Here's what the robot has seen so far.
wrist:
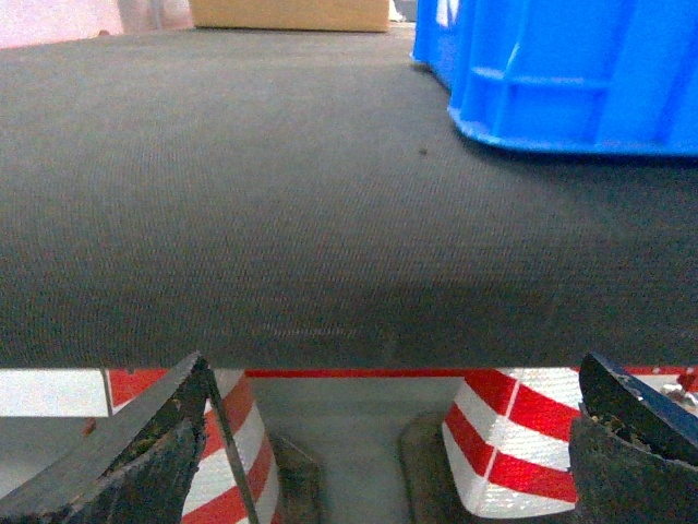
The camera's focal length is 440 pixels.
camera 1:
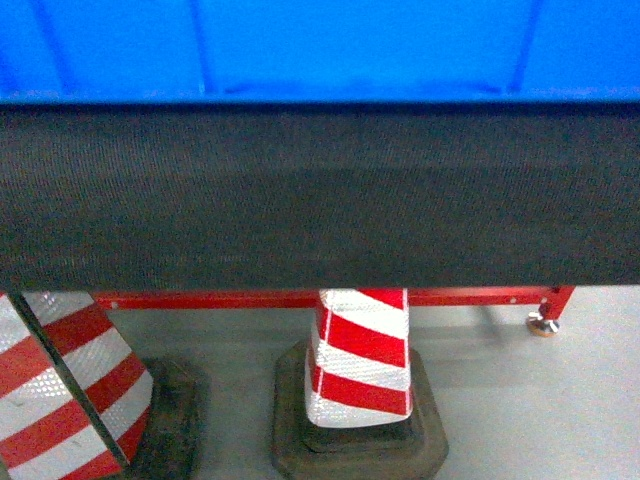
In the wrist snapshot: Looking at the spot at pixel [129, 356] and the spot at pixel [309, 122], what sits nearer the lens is the spot at pixel [129, 356].
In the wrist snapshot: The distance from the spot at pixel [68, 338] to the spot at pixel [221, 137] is 0.121 m.
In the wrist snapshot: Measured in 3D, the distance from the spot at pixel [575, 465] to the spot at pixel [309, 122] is 0.213 m.
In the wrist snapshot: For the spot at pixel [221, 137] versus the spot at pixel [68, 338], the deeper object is the spot at pixel [221, 137].
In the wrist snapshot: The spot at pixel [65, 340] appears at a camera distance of 0.165 m.
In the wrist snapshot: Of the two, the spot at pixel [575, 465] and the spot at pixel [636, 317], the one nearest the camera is the spot at pixel [575, 465].
